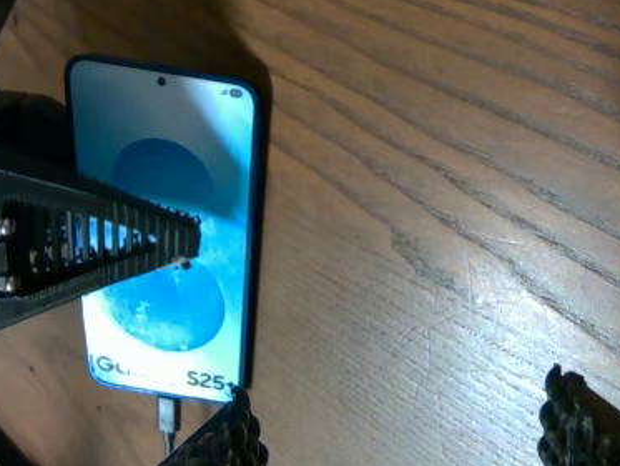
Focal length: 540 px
Checking: how far is the surface at x=132, y=222 from the surface at x=363, y=74?
a) 9.6 cm b) 17.6 cm c) 5.3 cm d) 2.9 cm
a
Checking: how far is the surface at x=449, y=277 from the surface at x=559, y=398?
a) 9.7 cm b) 20.9 cm c) 4.5 cm d) 44.8 cm
a
Checking: how far is the surface at x=331, y=360 from the surface at x=306, y=100?
a) 23.1 cm b) 10.6 cm c) 15.7 cm
b
Work out how far the surface at x=562, y=173 is from the camera's viewpoint.
a) 31.7 cm b) 14.4 cm c) 6.6 cm d) 69.5 cm
b
